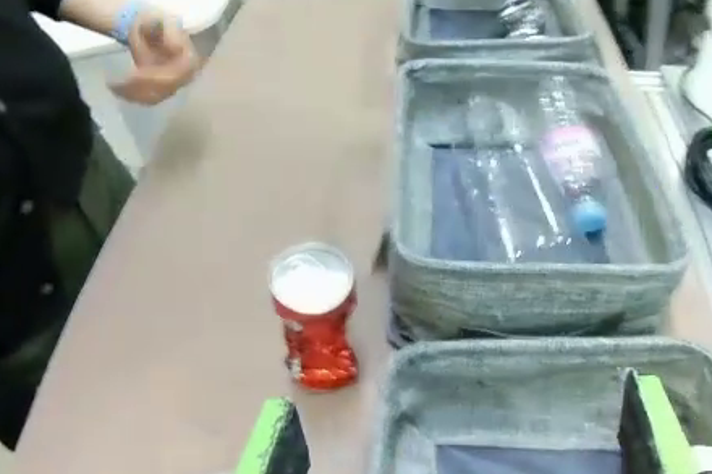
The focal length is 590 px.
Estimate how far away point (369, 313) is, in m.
0.492
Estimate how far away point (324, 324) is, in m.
0.379
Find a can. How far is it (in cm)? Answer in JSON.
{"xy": [313, 274], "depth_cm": 37.1}
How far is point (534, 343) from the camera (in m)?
0.352
